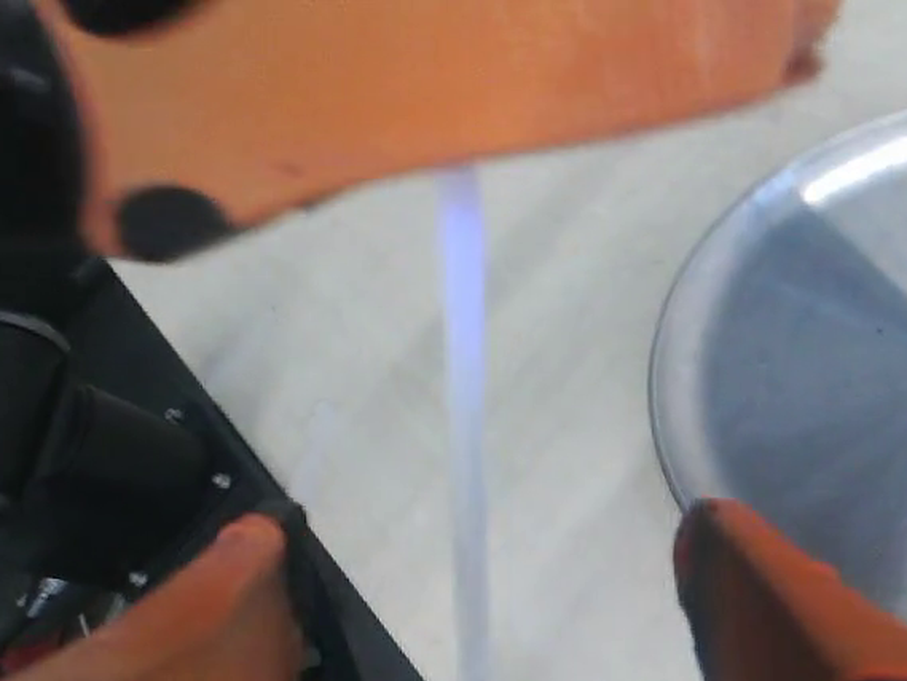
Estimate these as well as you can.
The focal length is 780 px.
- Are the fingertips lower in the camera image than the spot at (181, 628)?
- Nope.
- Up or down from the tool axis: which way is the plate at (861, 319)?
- Move the gripper down.
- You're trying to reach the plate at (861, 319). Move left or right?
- Easy: right.
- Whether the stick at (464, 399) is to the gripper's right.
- nope
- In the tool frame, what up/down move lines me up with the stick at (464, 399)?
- It's 4.1 inches down.
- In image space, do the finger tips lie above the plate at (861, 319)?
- Nope.
